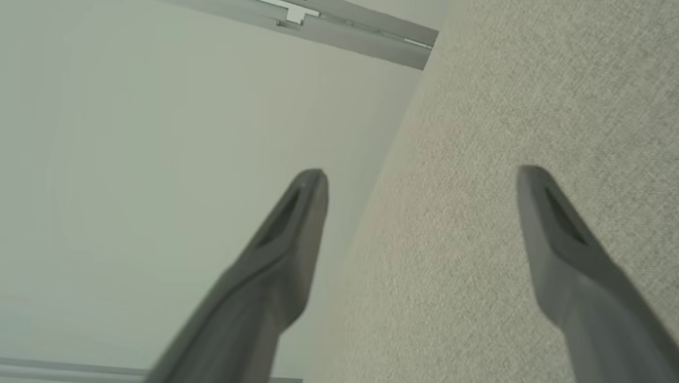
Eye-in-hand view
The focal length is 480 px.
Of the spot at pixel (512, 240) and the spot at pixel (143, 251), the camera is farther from the spot at pixel (143, 251).
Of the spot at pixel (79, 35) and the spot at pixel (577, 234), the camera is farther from the spot at pixel (79, 35).
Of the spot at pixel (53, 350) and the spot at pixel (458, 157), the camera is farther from the spot at pixel (53, 350).
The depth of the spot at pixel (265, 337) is 8.0 centimetres.
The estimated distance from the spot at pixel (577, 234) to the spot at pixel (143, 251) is 99.5 centimetres.
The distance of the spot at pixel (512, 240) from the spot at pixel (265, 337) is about 18.1 centimetres.
